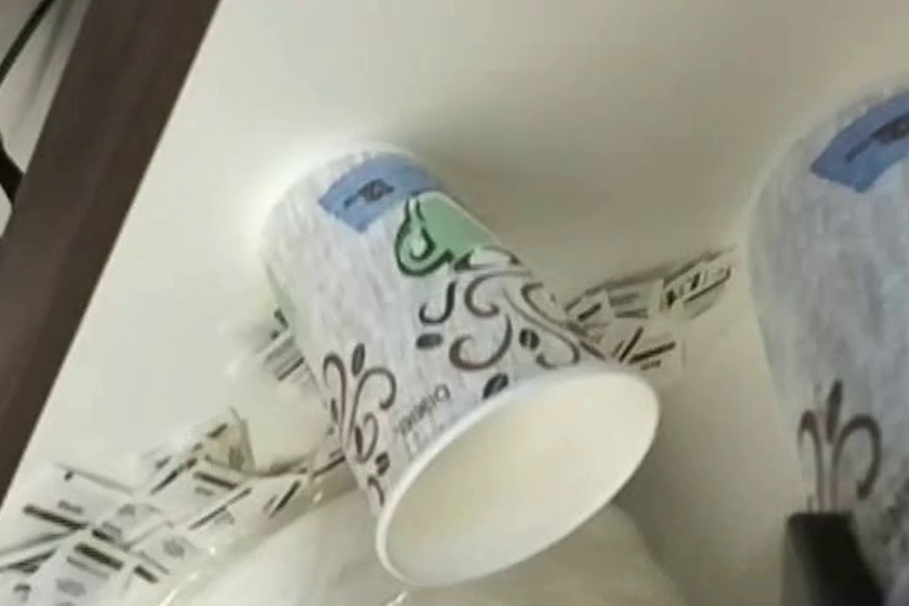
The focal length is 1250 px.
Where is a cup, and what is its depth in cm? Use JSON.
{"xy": [493, 420], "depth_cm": 30.9}
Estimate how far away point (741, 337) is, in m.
0.586
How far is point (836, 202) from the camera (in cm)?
20.5
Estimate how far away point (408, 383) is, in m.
0.318
